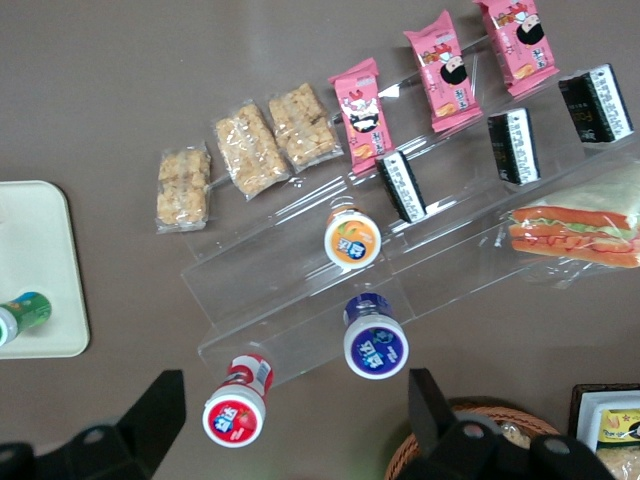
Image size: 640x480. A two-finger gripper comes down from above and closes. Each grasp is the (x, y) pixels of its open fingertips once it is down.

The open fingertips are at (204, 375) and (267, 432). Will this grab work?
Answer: Yes

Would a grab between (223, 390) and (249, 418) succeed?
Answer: No

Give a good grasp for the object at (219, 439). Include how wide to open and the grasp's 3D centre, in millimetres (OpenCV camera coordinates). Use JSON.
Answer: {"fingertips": [[202, 388], [276, 415]], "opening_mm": 77, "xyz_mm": [-83, 158, 375]}

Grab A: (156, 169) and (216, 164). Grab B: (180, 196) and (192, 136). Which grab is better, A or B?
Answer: A

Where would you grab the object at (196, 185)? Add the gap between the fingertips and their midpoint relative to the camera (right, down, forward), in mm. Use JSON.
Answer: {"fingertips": [[154, 190], [216, 189]], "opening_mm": 84, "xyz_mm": [-185, -68, 511]}

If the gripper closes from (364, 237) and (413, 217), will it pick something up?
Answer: No

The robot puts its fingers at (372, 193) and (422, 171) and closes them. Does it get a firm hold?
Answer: Yes

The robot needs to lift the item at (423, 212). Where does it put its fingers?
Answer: [[378, 196], [420, 176]]

